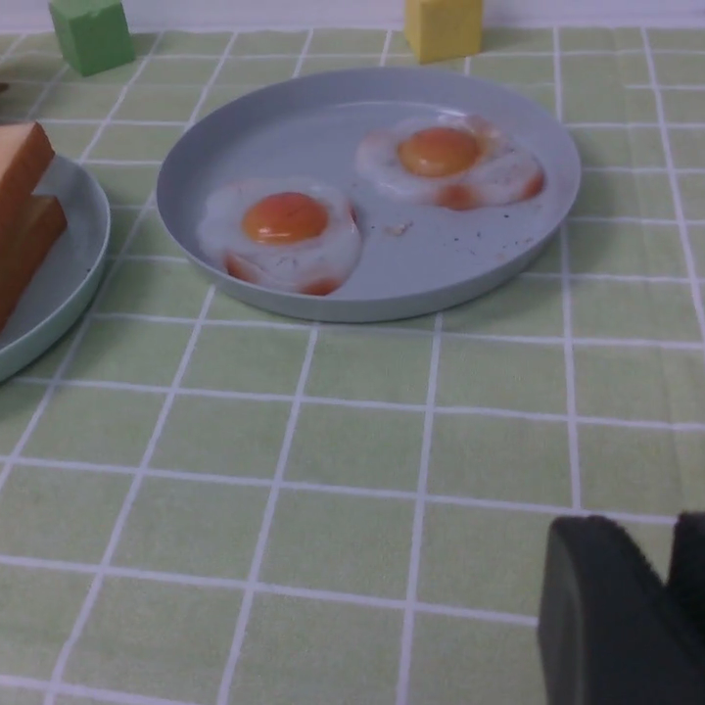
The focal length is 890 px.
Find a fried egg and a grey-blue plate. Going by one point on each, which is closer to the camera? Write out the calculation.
Fried egg: at (277, 231), depth ≈ 38.4 cm
Grey-blue plate: at (290, 128), depth ≈ 45.7 cm
Compare the depths: 38.4 < 45.7
Closer to the camera: fried egg
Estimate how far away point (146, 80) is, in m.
0.523
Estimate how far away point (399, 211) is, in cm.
39.8
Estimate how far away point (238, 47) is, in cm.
54.2
